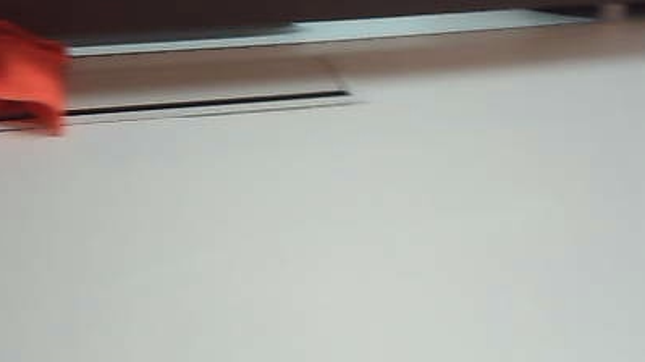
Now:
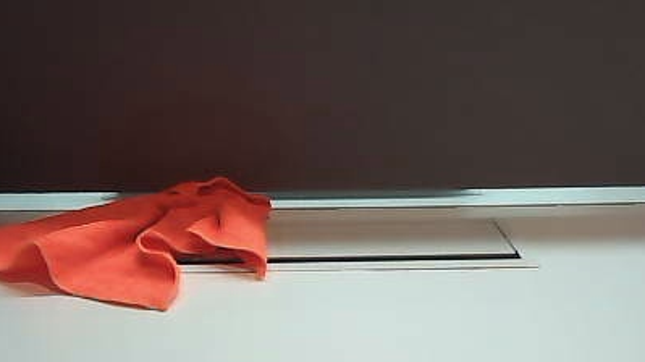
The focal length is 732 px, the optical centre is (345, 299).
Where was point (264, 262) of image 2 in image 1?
[60, 115]
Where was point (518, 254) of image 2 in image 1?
[347, 91]
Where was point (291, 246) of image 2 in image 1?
[93, 96]
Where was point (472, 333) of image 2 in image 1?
[294, 174]
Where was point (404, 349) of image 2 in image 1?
[221, 197]
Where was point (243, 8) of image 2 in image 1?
out of view
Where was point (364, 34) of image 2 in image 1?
out of view
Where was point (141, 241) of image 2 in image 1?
out of view
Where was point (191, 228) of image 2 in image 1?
out of view
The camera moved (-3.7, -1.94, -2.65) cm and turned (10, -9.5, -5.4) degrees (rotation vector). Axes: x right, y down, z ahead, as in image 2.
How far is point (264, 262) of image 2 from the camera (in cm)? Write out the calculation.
Match in image 1: (60, 115)
Lens distortion: small
With the camera's turn undone = (60, 115) rotated by (-10, 9.5, 5.4) degrees = (210, 233)
Parallax in x = 210 - 264 = -54 px
Pixels from centre = 210 - 345 = -135 px
Depth = (focal length * move right - pixels from centre * move ahead) / parallax = (732 * (-3.7) - (-135) * (-2.65)) / (-54) = (-2708.4 - 357.75) / (-54) = -3066.15 / (-54) = 56.8 cm
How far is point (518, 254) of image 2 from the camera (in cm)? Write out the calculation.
Match in image 1: (347, 91)
Lens distortion: small
With the camera's turn undone = (347, 91) rotated by (-10, 9.5, 5.4) degrees = (481, 228)
Parallax in x = 481 - 518 = -37 px
Pixels from centre = 481 - 345 = 136 px
Depth = (focal length * move right - pixels from centre * move ahead) / parallax = (732 * (-3.7) - 136 * (-2.65)) / (-37) = (-2708.4 - (-360.4)) / (-37) = -2348 / (-37) = 63.5 cm
